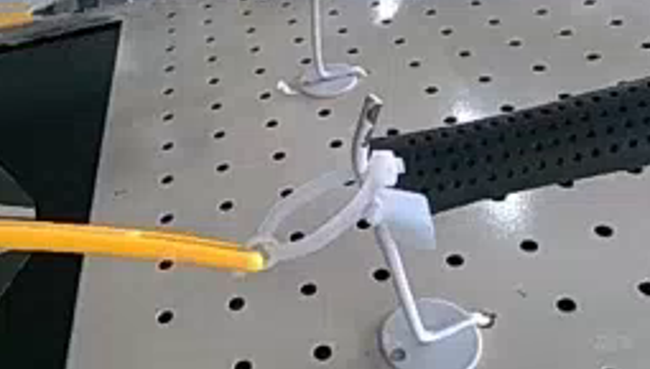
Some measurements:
Q: Determine the distance from the spot at pixel <335, 207> to the spot at pixel <138, 220>. [metres] Roughly is fine. Digits only.
A: 0.09
Q: Determine the distance from the spot at pixel <307, 108> to the spot at pixel <467, 327>. [metres] Roughly is fine. Digits only.
A: 0.16
Q: Determine the distance from the spot at pixel <615, 19> to the spot at pixel <567, 3>. [metres] Roughly is fine. Digits only.
A: 0.03
Q: Checking: how far is the spot at pixel <307, 108> from my camera right now, in metres? Roughly is fine. Digits only.
A: 0.31
Q: The spot at pixel <615, 19> or the spot at pixel <335, 207>: which one is farther away from the camera?
A: spot at pixel <615, 19>
Q: Depth estimate for the spot at pixel <138, 220>, please. [metres] Roughly is fine. Digits only.
A: 0.25
Q: Guess how far the spot at pixel <567, 3> is from the lens. [metres] Roughly is fine. Digits only.
A: 0.36
